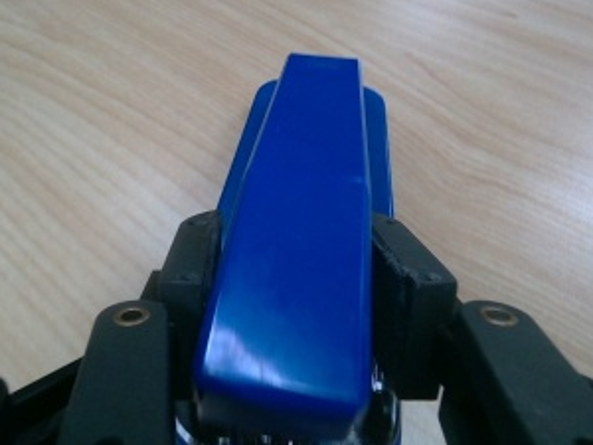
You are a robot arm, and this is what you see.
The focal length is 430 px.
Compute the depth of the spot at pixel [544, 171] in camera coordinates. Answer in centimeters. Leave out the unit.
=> 16.0
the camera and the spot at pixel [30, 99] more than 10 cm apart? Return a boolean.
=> true
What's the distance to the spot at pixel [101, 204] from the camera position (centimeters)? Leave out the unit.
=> 14.3
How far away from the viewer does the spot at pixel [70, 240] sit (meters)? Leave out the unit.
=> 0.134
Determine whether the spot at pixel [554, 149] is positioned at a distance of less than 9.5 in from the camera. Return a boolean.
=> true
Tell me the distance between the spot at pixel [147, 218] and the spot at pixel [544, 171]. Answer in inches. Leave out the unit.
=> 5.5
